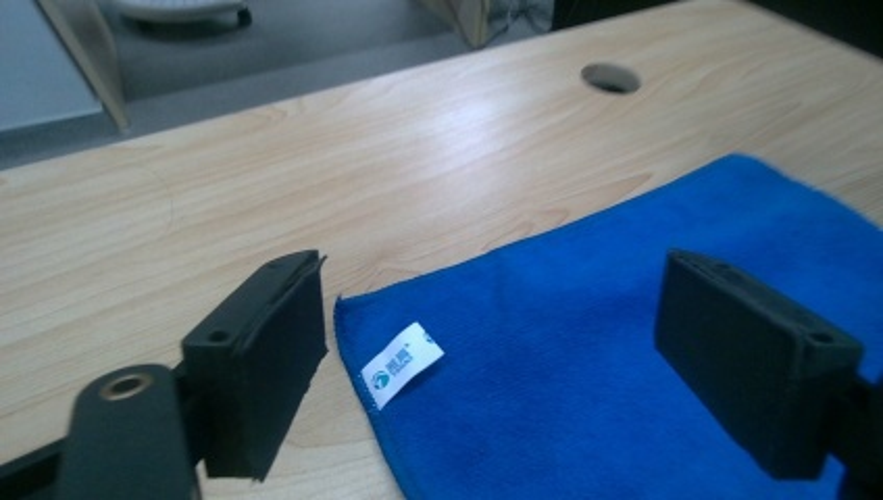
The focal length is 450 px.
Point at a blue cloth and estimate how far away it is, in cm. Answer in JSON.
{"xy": [552, 411], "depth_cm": 19.1}
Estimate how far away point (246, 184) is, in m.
0.274
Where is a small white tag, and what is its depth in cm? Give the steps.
Position in the image: (413, 351)
Edge pixels: (370, 388), (430, 336)
Apparent size = √((430 − 370)² + (388 − 336)²) = 79 px
Real size ≈ 3.4 cm
Depth = focal length × real size ÷ apparent size = 450 × 3.4 ÷ 79 = 19.4 cm
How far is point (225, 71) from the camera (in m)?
1.416
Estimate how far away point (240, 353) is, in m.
0.063
